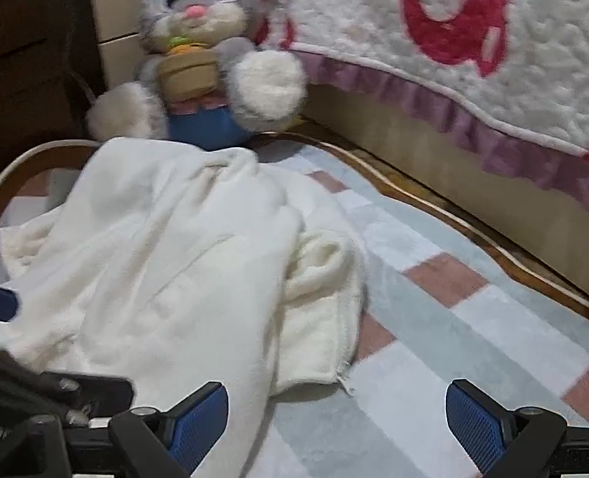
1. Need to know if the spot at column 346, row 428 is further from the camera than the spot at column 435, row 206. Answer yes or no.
No
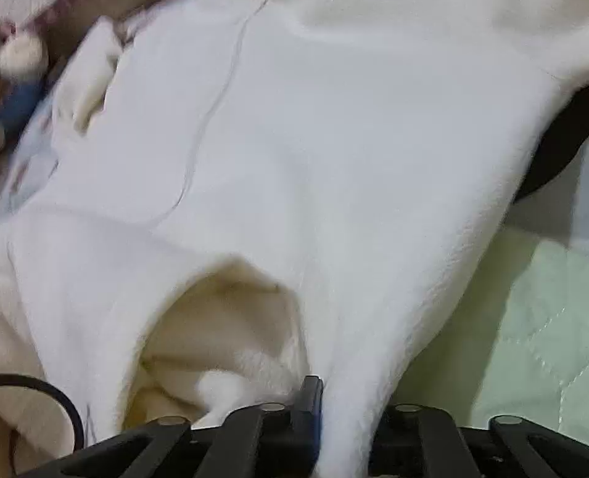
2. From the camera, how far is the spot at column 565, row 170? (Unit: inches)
It's roughly 8.5 inches from the lens.
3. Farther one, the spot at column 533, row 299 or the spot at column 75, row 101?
The spot at column 75, row 101 is deeper.
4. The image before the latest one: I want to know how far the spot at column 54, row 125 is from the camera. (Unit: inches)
Somewhere near 22.1 inches.
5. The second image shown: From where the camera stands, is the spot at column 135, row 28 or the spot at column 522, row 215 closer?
The spot at column 522, row 215 is the nearer one.
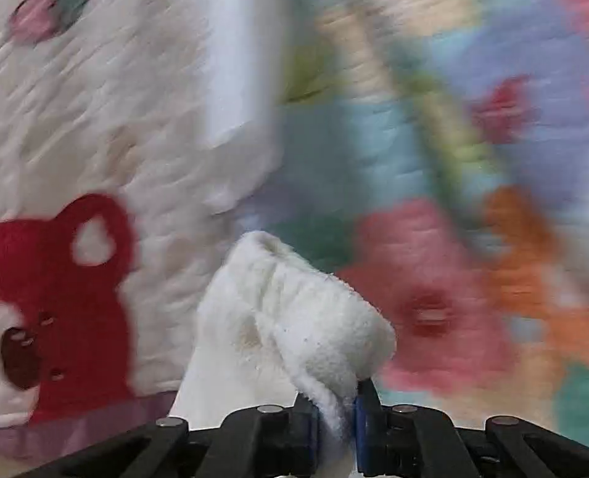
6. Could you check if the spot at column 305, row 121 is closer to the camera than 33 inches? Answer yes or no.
Yes
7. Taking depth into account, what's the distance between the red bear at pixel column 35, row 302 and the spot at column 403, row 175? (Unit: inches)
That's roughly 12.7 inches.
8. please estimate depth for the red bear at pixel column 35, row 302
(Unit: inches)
The camera is 13.4 inches from the red bear at pixel column 35, row 302.
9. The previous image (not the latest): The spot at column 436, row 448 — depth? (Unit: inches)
The spot at column 436, row 448 sits about 2.9 inches away.
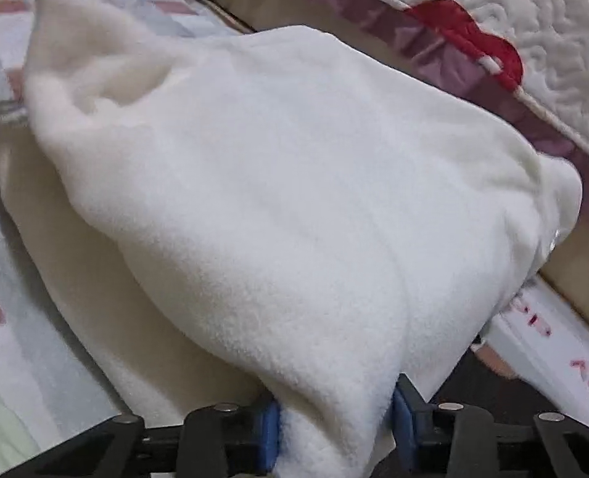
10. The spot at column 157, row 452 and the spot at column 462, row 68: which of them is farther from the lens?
It's the spot at column 462, row 68.
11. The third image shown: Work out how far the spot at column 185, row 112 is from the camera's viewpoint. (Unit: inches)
Looks like 15.1 inches.
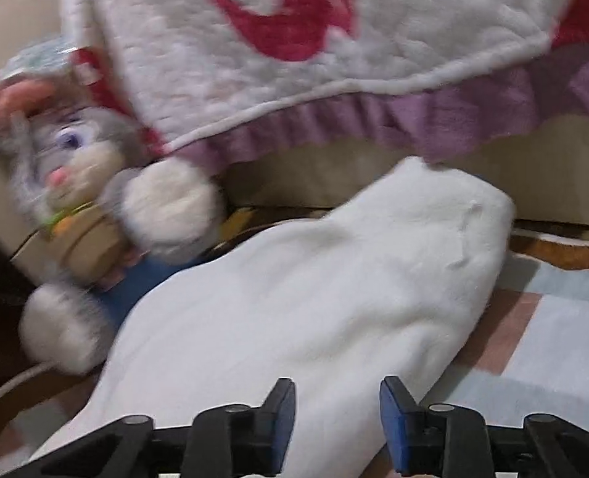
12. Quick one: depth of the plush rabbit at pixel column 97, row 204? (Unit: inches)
Depth: 21.1 inches.
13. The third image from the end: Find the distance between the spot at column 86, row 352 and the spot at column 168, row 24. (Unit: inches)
Close to 11.7 inches.
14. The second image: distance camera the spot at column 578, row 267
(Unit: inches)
Maybe 7.0 inches.
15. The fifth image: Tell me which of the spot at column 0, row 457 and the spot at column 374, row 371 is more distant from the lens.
The spot at column 0, row 457, by depth.
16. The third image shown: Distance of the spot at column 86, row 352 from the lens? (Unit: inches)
Somewhere near 14.2 inches.
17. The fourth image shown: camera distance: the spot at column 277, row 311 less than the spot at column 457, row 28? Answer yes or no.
Yes
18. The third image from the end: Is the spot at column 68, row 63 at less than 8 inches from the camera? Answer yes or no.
No
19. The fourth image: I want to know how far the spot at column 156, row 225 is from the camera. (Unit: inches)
Close to 4.5 inches.
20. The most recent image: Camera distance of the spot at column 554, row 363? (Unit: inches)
8.7 inches from the camera.
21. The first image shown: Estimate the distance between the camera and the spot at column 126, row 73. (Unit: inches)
Around 30.0 inches.
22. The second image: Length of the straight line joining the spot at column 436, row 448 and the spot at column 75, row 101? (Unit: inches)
Best guess: 28.8 inches.
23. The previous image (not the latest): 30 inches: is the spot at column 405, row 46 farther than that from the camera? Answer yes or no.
No
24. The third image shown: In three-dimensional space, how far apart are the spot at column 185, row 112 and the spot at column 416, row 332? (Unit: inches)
About 10.6 inches, straight-line.
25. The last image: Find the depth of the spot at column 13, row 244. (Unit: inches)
Roughly 25.5 inches.
